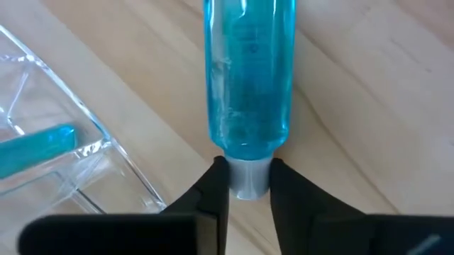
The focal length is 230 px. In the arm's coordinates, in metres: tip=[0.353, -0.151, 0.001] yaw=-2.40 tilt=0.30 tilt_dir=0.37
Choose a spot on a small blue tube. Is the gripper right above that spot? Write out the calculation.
Small blue tube: pixel (248, 78)
Going straight down, the gripper lands at: (249, 167)
Offset right in the image: about 0.001 m
Offset up in the image: about 0.041 m
Image right, in the arm's axes = (cos(yaw), sin(yaw)) = (cos(-2.40), sin(-2.40)) = (-0.737, -0.675)
Image up, in the arm's axes = (-sin(yaw), cos(yaw)) = (0.675, -0.737)
Move = offset right * image right + offset up * image up = 0.001 * (-0.737, -0.675) + 0.041 * (0.675, -0.737) = (0.027, -0.031) m
New position = tip + move = (0.353, -0.151) + (0.027, -0.031) = (0.380, -0.182) m
Distance to move = sqrt(0.027^2 + (-0.031)^2) = 0.041 m
Lined up (within 0.02 m)? 0.041 >= 0.02, so no
